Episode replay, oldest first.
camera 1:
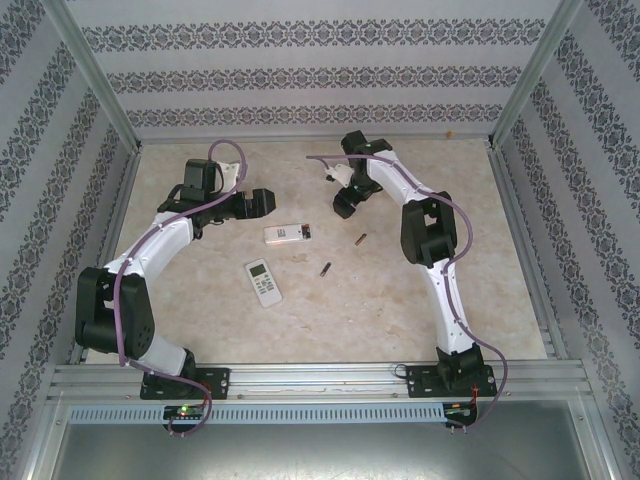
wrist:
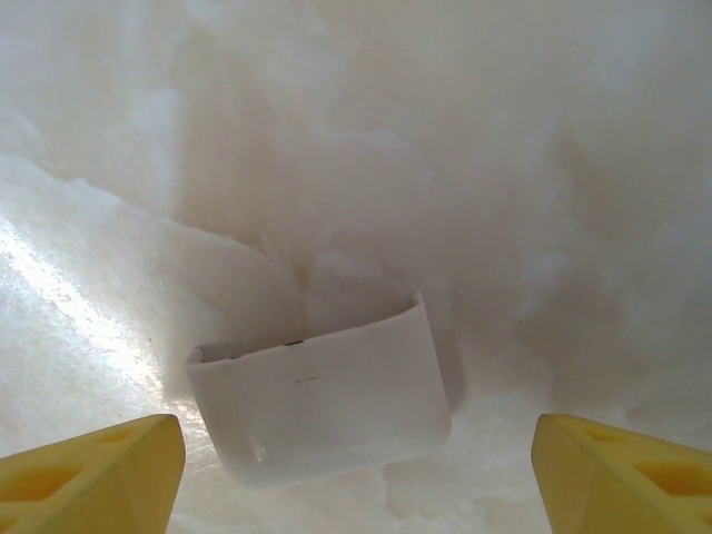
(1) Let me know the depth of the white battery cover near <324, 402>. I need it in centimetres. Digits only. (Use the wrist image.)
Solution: 9.4
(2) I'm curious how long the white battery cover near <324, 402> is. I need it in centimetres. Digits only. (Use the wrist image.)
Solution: 5.3
